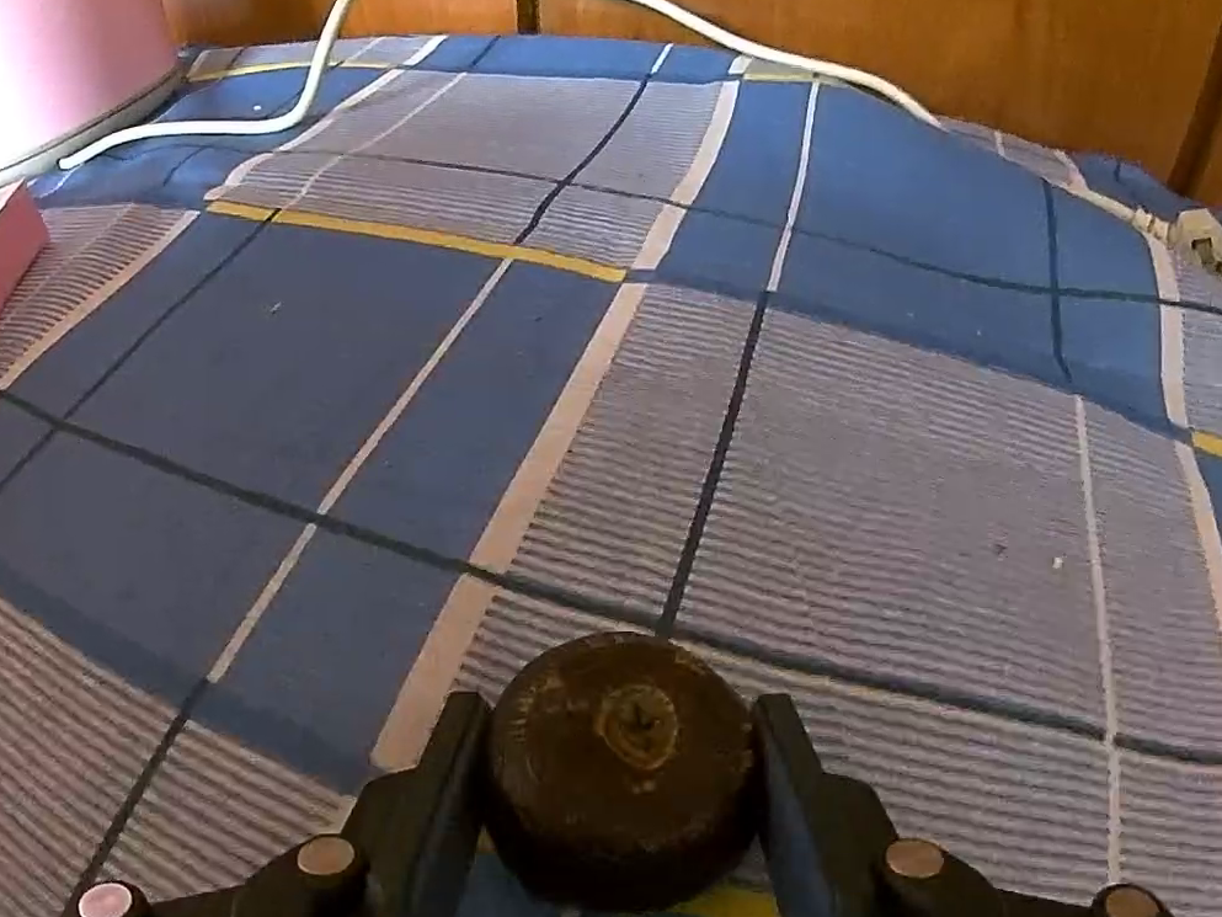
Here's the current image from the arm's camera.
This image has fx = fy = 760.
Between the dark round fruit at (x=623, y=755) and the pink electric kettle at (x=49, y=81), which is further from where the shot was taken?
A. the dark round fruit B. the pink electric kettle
B

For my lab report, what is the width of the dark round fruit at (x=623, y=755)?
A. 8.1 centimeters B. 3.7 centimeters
B

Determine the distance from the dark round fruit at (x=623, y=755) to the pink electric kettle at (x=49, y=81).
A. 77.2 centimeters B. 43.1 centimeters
B

